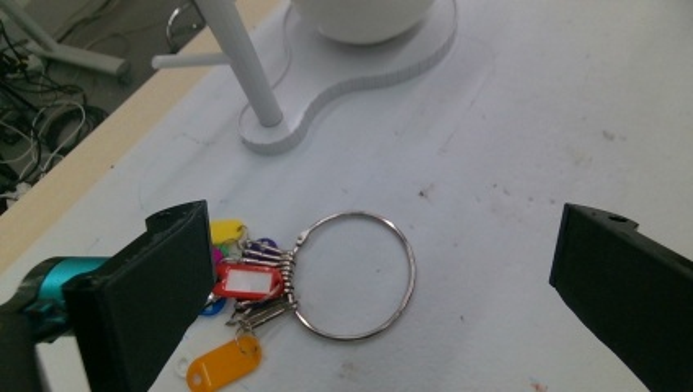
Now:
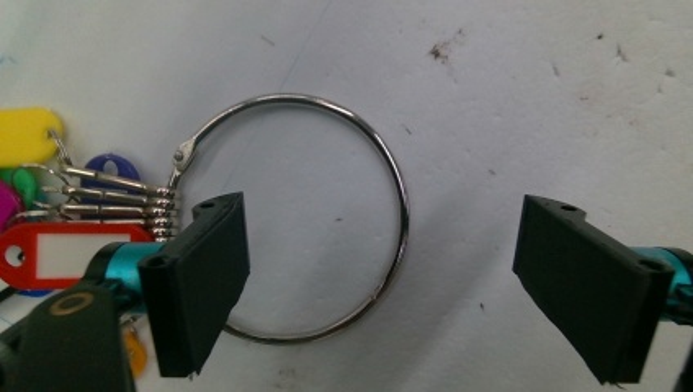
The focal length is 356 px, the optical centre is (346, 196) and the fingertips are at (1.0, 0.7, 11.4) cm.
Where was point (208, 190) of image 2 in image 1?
[311, 256]
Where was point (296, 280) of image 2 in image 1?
[355, 304]
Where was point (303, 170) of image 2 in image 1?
[360, 246]
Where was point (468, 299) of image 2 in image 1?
[453, 314]
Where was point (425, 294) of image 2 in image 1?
[428, 312]
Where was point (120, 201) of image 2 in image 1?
[268, 257]
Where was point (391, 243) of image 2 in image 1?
[406, 282]
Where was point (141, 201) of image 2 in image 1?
[278, 258]
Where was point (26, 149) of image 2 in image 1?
[228, 235]
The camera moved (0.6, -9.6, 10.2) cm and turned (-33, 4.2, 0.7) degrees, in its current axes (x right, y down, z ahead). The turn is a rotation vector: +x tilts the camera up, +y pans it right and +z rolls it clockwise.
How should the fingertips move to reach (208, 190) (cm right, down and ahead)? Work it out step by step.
Same point in image 1: (311, 256)
Lens distortion: small
With the camera's turn undone = (311, 256) rotated by (33, -4.2, -0.7) degrees = (279, 42)
Parallax in y = 42 − 190 = -148 px
Pixels from centre = 42 − 196 = -154 px
Depth = (focal length × move down − pixels from centre × move ahead) ÷ parallax = (356 × (-9.6) − (-154) × 10.2) ÷ (-148) = (-3417.6 − (-1570.8)) ÷ (-148) = -1846.8 ÷ (-148) = 12.5 cm
Right of the camera = (x − centre x) × depth ÷ focal length = (208 − 346) × 12.5 ÷ 356 = -4.8 cm
Down from the camera = (y − centre y) × depth ÷ focal length = (190 − 196) × 12.5 ÷ 356 = -0.2 cm
Offset = (right, down, depth) − fingertips = (-4.8, -0.2, 12.5) − (1.0, 0.7, 11.4) = (-5.8, -0.9, 1.1) cm
If I closed now, would that point be between the fingertips? no
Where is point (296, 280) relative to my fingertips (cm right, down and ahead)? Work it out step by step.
Same point in image 1: (355, 304)
Lens distortion: small
With the camera's turn undone = (355, 304) rotated by (33, -4.2, -0.7) degrees = (328, 93)
Parallax in y = 93 − 280 = -187 px
Pixels from centre = 93 − 196 = -103 px
Depth = (focal length × move down − pixels from centre × move ahead) ÷ parallax = (356 × (-9.6) − (-103) × 10.2) ÷ (-187) = (-3417.6 − (-1050.6)) ÷ (-187) = -2367 ÷ (-187) = 12.7 cm
Right of the camera = (x − centre x) × depth ÷ focal length = (296 − 346) × 12.7 ÷ 356 = -1.8 cm
Down from the camera = (y − centre y) × depth ÷ focal length = (280 − 196) × 12.7 ÷ 356 = 3.0 cm
Offset = (right, down, depth) − fingertips = (-1.8, 3.0, 12.7) − (1.0, 0.7, 11.4) = (-2.8, 2.3, 1.3) cm
If I closed now, would that point be between the fingertips? no
